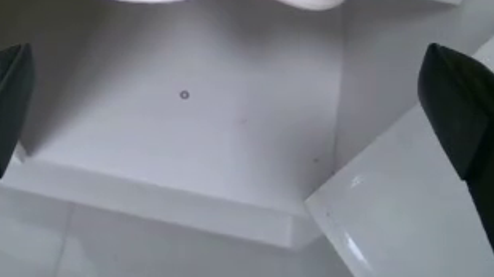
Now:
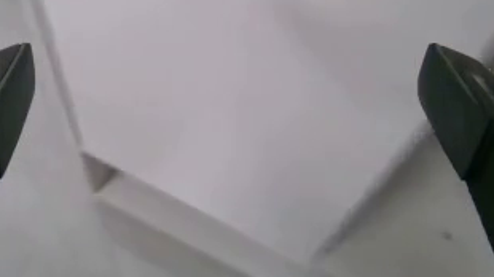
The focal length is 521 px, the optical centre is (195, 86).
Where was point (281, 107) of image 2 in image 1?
out of view
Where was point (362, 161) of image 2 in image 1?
out of view
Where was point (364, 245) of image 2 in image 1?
[90, 130]
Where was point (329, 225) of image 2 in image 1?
out of view
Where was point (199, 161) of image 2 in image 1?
out of view
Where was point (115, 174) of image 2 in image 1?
out of view
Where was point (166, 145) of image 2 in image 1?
out of view
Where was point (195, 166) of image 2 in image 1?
out of view
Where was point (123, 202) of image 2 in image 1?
out of view
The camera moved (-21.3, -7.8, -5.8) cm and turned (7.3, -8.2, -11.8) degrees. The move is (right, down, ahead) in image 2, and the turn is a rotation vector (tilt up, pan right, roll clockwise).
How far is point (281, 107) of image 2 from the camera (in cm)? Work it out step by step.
Match in image 1: out of view, so can't triangulate
Estimated depth ≈ 33.9 cm
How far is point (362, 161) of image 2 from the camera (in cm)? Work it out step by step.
Match in image 1: out of view, so can't triangulate
Estimated depth ≈ 34.1 cm
